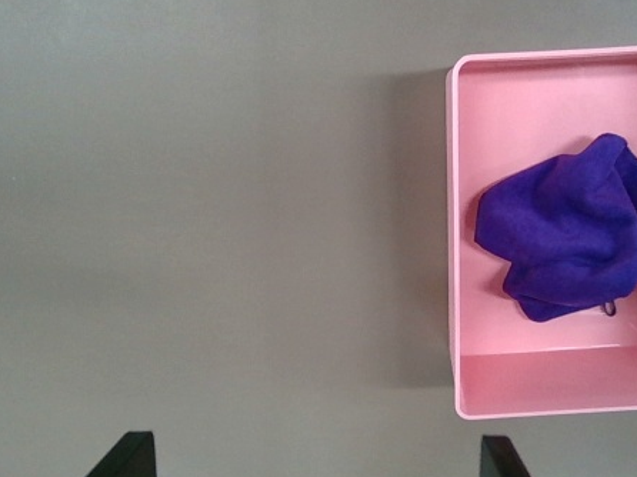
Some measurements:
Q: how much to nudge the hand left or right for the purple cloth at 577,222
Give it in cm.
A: 21 centimetres to the right
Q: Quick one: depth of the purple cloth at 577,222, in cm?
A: Around 51 centimetres
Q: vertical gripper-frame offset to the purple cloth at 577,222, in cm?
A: 4 centimetres up
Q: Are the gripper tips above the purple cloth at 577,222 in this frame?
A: No
